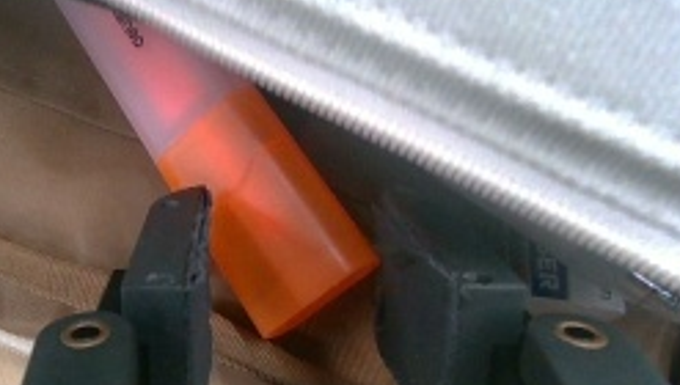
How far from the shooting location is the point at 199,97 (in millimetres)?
97

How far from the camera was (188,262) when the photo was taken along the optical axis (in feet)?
0.237

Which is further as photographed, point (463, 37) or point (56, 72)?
point (56, 72)

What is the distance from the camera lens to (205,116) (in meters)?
0.096

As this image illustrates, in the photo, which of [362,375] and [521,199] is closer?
[521,199]

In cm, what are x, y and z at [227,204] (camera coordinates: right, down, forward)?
(-1.8, 0.2, 9.4)

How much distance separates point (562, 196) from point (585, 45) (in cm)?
1.6

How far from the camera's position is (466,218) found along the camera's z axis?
90 mm

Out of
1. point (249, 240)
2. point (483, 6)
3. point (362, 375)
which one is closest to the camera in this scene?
point (483, 6)

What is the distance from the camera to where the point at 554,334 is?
7.1 cm

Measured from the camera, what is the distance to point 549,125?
6.7 centimetres

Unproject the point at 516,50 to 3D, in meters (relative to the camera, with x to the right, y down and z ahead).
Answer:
(0.018, -0.015, 0.065)

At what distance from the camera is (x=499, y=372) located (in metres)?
0.075

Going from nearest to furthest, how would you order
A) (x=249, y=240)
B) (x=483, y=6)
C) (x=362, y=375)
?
(x=483, y=6) < (x=249, y=240) < (x=362, y=375)

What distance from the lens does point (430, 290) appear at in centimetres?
7.8

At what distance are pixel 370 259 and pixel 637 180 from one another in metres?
0.037

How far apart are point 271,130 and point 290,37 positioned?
28mm

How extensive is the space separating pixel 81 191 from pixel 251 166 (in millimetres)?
50

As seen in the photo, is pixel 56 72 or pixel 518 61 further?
pixel 56 72

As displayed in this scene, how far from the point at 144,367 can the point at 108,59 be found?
0.076 m

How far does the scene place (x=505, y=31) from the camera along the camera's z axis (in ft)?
0.213

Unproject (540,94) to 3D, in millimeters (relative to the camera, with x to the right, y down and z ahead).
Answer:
(20, -10, 66)

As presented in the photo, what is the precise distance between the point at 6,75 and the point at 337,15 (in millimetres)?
98
